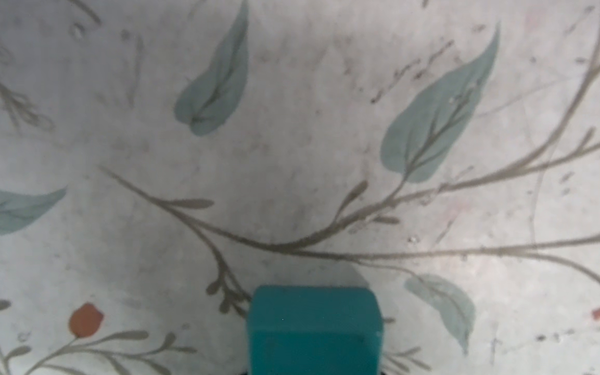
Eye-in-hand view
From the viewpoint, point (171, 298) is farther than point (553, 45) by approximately twenty millimetres.
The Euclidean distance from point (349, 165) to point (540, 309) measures fifty-nine millimetres.
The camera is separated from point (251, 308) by seventy-eight millimetres.
